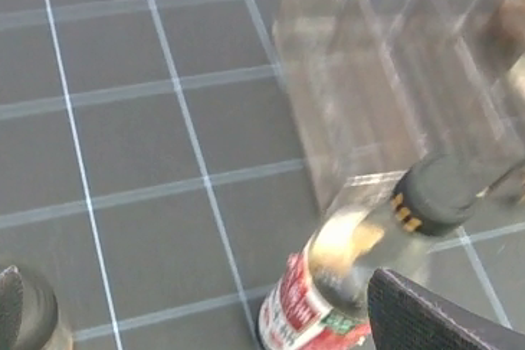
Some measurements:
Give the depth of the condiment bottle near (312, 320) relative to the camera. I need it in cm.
I'd estimate 32.8 centimetres.
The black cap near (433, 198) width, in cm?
It measures about 3.5 centimetres.
